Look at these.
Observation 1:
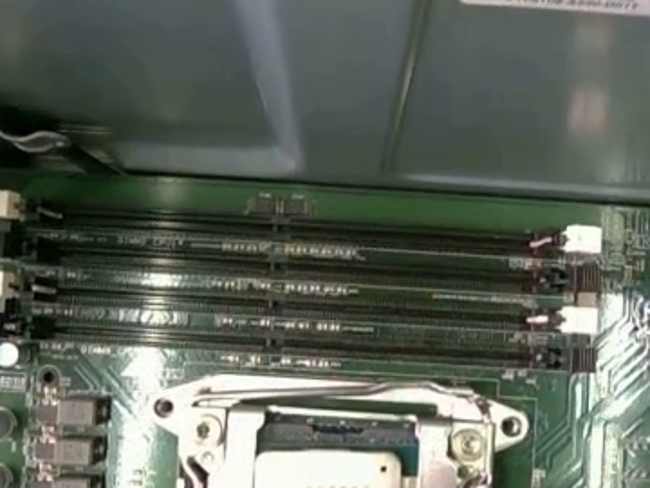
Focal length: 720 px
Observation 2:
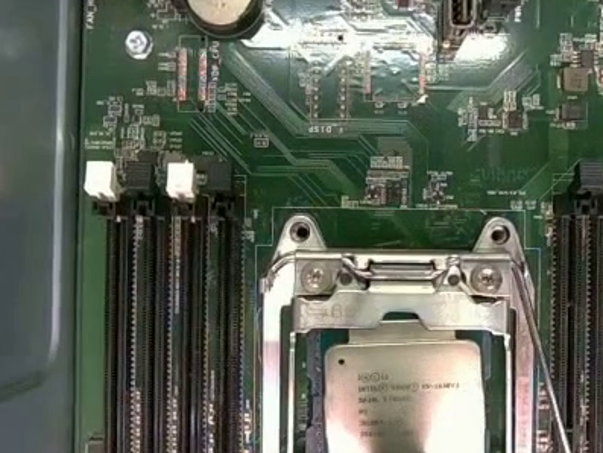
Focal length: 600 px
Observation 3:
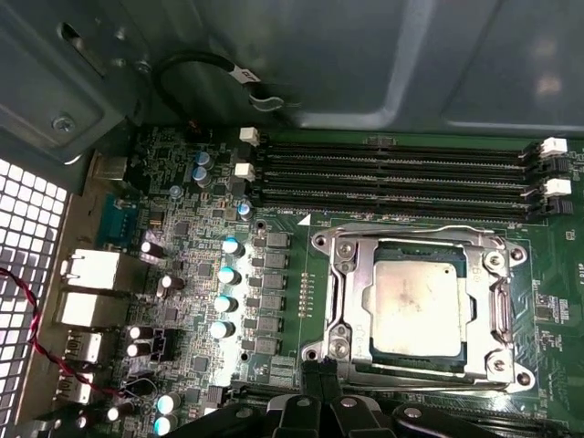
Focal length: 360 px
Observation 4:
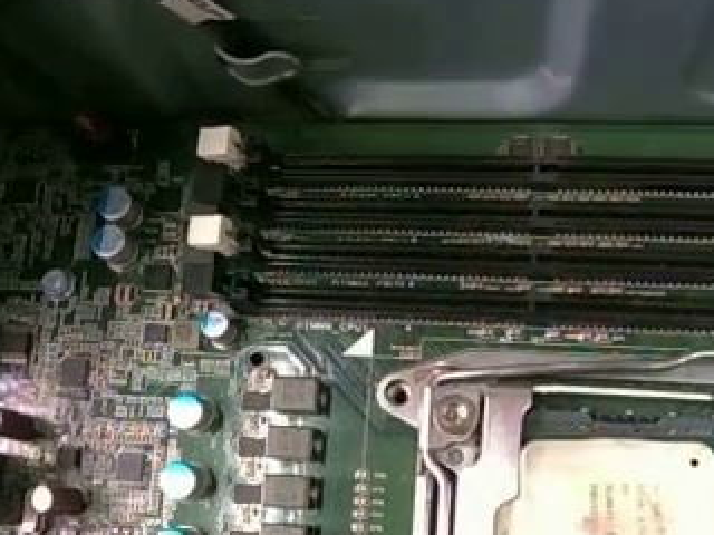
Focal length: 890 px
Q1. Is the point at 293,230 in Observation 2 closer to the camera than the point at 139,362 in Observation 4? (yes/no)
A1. yes

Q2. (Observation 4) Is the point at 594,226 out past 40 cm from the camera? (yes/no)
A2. no

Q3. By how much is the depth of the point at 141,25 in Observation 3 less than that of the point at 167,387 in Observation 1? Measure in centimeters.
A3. 5.2 cm

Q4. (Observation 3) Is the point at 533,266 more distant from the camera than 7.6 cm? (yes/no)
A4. yes

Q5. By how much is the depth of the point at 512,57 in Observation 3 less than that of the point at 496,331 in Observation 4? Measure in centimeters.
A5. 5.3 cm

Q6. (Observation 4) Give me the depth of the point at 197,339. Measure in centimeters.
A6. 19.8 cm

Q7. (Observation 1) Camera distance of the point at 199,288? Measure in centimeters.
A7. 19.5 cm

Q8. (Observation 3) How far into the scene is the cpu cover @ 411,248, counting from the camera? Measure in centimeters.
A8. 17.9 cm

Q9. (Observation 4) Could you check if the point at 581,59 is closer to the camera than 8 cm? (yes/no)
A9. no

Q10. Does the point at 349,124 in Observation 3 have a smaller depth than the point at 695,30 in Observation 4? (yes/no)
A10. no

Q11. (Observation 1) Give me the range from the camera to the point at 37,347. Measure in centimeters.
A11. 19.5 cm

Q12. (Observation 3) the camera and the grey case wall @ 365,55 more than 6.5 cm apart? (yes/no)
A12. yes

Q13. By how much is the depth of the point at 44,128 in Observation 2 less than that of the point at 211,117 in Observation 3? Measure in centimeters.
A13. 3.7 cm

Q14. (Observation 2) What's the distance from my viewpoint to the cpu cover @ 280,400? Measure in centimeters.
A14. 16.7 cm

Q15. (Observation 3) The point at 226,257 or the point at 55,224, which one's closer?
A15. the point at 55,224

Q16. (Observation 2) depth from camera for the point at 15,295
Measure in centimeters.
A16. 14.9 cm

